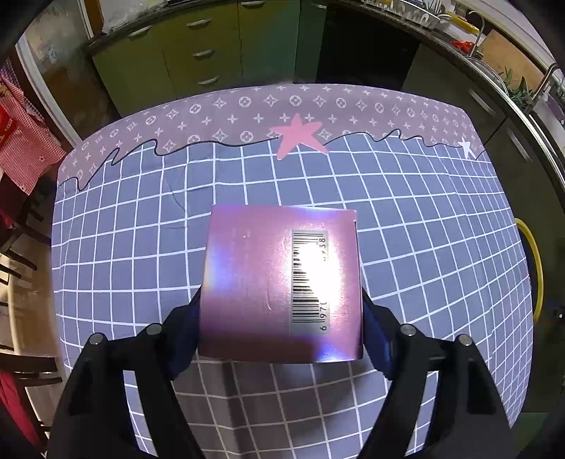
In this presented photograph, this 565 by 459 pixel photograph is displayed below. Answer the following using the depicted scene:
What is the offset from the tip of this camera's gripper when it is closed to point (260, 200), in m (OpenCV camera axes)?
(-0.016, -0.059, 0.041)

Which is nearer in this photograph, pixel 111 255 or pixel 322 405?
pixel 322 405

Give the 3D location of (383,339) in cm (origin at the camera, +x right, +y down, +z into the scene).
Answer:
(4.0, 4.2, 7.0)

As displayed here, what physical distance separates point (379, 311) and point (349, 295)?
0.016 metres

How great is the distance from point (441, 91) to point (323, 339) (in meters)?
0.856

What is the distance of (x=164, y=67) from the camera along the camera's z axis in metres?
0.868

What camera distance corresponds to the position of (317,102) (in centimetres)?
20.1

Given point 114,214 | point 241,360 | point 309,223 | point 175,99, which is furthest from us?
point 175,99

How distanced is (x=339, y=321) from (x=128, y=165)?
0.743ft

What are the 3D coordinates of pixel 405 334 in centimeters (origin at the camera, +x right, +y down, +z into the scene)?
(4.9, 4.0, 6.8)

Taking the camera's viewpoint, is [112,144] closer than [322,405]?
No

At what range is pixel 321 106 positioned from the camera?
0.663ft

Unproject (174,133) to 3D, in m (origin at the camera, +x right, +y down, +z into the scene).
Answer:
(-0.105, -0.097, 0.181)

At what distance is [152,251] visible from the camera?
15.2 centimetres

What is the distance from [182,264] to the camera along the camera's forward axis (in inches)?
5.90

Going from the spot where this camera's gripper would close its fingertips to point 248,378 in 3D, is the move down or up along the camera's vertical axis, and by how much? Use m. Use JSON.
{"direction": "down", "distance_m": 0.065}

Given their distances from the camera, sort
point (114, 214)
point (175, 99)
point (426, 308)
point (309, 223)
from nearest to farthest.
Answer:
1. point (309, 223)
2. point (426, 308)
3. point (114, 214)
4. point (175, 99)

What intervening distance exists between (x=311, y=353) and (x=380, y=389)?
0.096 metres

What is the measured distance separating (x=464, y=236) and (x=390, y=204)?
3.93 inches

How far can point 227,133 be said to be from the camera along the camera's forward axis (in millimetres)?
188

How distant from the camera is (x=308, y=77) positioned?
1.200m

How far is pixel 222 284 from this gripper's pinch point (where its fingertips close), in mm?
46

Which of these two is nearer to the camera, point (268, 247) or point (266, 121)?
point (268, 247)

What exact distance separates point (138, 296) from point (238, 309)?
0.106 m

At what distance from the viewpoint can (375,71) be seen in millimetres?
710

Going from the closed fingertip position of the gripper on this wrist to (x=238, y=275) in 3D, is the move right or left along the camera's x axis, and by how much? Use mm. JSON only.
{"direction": "left", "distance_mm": 19}

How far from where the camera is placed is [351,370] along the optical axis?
0.410 ft
